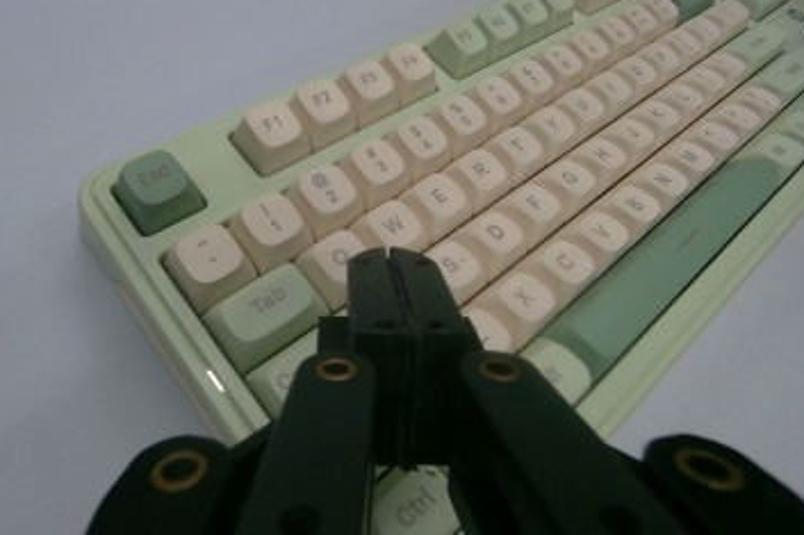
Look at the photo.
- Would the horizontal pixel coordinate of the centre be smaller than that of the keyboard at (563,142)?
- Yes
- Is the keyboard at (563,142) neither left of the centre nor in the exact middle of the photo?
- Yes
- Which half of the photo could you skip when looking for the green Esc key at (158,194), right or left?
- Right
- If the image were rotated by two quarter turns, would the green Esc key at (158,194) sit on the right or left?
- Right
